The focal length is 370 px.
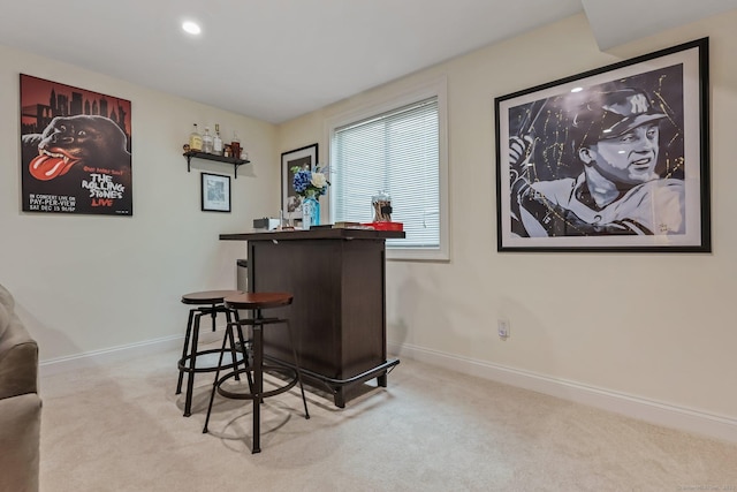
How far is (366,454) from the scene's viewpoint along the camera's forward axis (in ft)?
5.66

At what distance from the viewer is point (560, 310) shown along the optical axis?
237cm

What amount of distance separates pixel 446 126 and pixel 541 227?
1080 mm

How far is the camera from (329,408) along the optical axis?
2.18 metres

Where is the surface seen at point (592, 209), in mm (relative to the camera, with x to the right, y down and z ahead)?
(1339, -220, 2209)

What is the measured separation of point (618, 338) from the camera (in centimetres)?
215

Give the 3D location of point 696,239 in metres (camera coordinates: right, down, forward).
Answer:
(1.69, -0.04, 1.91)

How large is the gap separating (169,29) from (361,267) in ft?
6.59

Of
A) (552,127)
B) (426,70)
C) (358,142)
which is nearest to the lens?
(552,127)

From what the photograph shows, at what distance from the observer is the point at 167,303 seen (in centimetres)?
346

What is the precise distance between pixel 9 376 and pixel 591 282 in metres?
2.69

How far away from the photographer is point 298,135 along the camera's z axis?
4.16 meters

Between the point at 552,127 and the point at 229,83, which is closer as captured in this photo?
the point at 552,127

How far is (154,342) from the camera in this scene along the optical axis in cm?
336

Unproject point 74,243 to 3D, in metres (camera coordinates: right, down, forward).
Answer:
(-2.33, -0.02, 2.93)

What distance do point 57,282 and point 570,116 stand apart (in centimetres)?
385

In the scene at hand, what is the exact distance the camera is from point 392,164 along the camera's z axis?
11.1 ft

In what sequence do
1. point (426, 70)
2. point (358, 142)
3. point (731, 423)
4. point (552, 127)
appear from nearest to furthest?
1. point (731, 423)
2. point (552, 127)
3. point (426, 70)
4. point (358, 142)

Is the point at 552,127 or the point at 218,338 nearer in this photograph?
the point at 552,127

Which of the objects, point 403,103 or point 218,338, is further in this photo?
point 218,338

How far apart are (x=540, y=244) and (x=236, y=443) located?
6.94ft

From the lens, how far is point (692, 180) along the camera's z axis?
75.3 inches

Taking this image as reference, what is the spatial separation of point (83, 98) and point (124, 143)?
0.42 m
